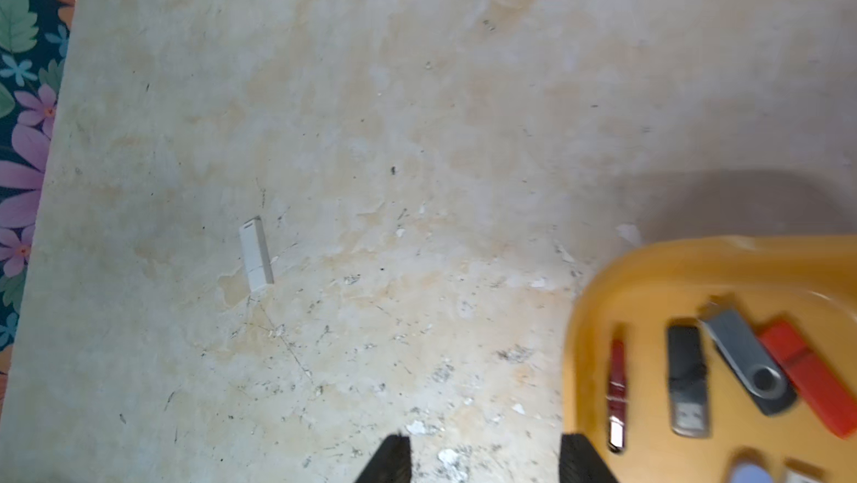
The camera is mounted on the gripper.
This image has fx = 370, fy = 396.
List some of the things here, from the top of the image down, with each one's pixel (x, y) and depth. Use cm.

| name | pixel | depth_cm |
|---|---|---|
| white object | [258, 269] | 31.1 |
| grey swivel USB stick | [768, 387] | 18.6 |
| dark red pocket knife | [616, 397] | 20.7 |

